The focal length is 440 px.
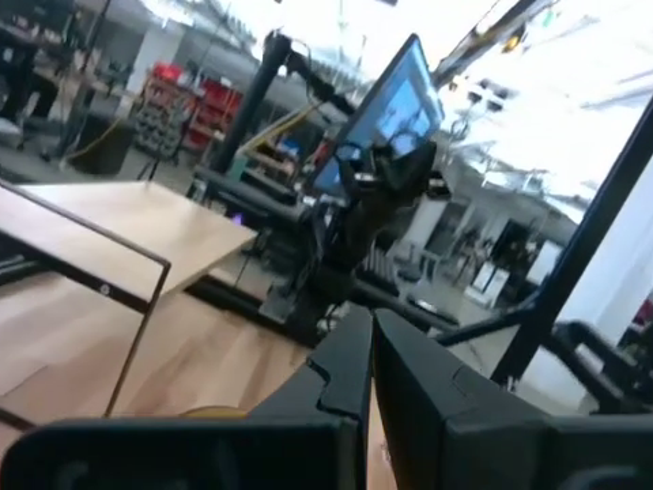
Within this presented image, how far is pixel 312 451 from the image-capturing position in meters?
0.035

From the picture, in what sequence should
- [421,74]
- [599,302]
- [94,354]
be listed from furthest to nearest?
[599,302], [421,74], [94,354]

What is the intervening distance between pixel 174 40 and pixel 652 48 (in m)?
4.061

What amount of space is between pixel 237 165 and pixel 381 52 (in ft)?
11.650

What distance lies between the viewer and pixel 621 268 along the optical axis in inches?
138.90

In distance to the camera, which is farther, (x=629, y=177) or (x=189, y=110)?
(x=189, y=110)

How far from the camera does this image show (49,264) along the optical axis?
0.350 metres

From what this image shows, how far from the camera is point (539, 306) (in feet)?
2.543

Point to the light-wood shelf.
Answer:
(98, 218)

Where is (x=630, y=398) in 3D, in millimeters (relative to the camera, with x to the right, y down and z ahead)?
(553, 278, 783)

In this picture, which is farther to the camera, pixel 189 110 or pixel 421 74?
pixel 189 110

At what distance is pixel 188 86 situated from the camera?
399.1 cm

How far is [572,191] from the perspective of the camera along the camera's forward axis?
13.882ft

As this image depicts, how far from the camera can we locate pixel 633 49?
11.328ft

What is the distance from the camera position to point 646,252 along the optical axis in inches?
136.48

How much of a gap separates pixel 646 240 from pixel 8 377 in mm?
4172

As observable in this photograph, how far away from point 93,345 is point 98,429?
0.564 metres

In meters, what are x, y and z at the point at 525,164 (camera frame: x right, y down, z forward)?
(1.988, -0.807, 4.359)
